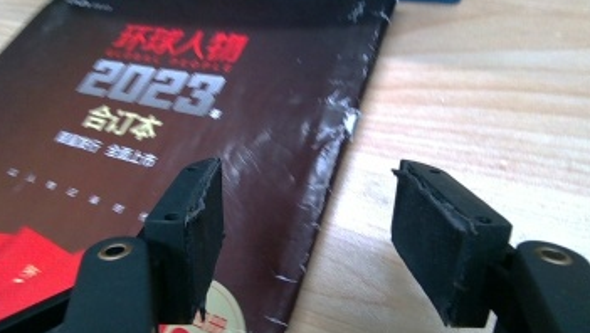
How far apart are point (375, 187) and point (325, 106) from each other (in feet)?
0.13

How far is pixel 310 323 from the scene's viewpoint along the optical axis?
0.372 ft

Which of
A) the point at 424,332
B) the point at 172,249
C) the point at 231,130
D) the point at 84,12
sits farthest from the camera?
the point at 84,12

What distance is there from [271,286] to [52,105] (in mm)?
152

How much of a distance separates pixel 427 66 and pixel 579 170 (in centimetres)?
6.7

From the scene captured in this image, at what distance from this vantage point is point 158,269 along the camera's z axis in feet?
0.23

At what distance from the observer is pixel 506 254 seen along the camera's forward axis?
0.07 metres

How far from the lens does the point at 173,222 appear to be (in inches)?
2.72

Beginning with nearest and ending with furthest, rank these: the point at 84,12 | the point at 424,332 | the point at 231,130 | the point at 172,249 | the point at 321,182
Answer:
the point at 172,249, the point at 424,332, the point at 321,182, the point at 231,130, the point at 84,12

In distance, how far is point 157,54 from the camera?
0.19m

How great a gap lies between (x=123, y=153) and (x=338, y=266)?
0.11 meters

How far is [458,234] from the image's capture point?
0.237 ft

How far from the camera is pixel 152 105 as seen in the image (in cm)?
17.2

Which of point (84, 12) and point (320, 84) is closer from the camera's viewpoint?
point (320, 84)

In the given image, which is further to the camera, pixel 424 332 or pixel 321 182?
pixel 321 182

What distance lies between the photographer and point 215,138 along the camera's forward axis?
15.5 centimetres

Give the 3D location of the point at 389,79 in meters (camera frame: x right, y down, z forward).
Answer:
(0.040, -0.037, 0.159)

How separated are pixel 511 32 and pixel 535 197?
0.258 feet

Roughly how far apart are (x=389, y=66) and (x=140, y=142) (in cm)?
11.5

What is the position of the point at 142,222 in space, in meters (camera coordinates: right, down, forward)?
(-0.060, 0.022, 0.141)

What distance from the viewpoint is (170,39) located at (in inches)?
7.65

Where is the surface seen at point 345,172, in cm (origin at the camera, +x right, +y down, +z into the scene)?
(1.9, 0.2, 13.9)

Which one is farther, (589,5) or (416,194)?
(589,5)
